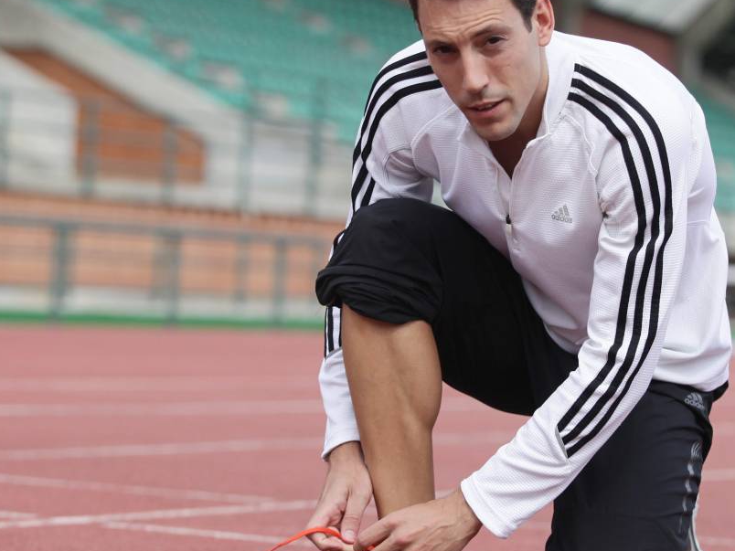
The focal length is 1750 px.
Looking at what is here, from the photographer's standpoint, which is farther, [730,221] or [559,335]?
[730,221]

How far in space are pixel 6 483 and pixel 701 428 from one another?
117 inches

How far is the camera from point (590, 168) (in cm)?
340

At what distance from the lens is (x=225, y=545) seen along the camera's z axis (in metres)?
4.81

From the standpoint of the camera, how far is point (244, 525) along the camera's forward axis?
17.2ft

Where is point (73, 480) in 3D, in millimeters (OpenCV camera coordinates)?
(-1040, 725, 6194)

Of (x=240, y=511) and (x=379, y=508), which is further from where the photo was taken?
(x=240, y=511)

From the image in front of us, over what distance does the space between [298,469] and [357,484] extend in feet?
11.4

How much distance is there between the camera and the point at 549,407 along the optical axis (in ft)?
10.9

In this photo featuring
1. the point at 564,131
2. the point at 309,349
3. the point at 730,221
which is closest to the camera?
the point at 564,131

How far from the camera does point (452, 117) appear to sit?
3578 mm

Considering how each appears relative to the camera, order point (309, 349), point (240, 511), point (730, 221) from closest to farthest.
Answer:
point (240, 511) < point (309, 349) < point (730, 221)

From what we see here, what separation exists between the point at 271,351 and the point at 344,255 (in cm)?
1266

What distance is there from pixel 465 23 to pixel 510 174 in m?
0.49

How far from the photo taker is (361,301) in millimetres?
3536

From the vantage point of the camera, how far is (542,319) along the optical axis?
3810mm

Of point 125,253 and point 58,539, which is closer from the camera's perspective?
point 58,539

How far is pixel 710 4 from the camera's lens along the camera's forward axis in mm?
41706

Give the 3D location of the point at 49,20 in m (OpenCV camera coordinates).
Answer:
(-4.15, -3.33, 22.82)

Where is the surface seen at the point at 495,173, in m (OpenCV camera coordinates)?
(0.26, -0.21, 3.58)

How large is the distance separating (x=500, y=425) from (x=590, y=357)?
20.8 feet

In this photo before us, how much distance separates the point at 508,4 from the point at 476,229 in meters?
0.71

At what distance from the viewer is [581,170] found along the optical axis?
343cm
